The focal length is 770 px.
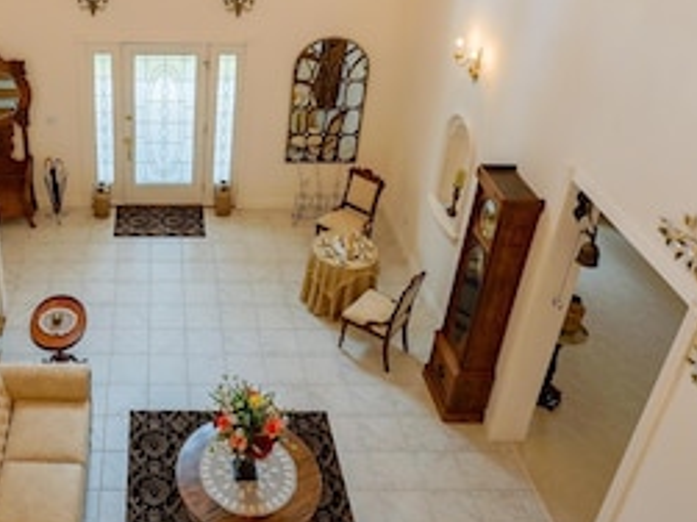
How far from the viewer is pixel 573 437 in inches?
289

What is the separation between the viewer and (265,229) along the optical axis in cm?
933

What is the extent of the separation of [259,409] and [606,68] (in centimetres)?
310

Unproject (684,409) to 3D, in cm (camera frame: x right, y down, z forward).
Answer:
(165, 71, 475)

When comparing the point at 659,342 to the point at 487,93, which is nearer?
the point at 487,93

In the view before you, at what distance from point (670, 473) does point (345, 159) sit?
5542 millimetres

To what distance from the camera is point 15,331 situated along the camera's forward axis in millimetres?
7104

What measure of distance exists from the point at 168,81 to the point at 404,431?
4.47 meters

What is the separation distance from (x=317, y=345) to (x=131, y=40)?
3809 mm

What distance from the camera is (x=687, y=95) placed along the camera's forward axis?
440cm

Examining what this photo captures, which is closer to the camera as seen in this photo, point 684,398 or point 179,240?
point 684,398

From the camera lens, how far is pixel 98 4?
7656 mm

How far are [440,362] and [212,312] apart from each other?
219 cm

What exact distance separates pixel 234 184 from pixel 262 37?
1.93m

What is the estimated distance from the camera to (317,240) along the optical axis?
26.4 ft

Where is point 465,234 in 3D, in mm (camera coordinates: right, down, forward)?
(904, -267, 6952)

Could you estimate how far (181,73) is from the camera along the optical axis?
8540mm

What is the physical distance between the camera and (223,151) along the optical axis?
9.19 meters

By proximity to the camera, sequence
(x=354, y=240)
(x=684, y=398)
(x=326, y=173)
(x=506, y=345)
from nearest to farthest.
(x=684, y=398) < (x=506, y=345) < (x=354, y=240) < (x=326, y=173)

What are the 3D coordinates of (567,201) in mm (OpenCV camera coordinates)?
(1417, -455, 5774)

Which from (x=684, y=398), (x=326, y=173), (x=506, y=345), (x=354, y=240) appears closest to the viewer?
(x=684, y=398)

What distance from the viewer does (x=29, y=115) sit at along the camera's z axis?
813cm

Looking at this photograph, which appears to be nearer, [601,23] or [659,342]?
[601,23]
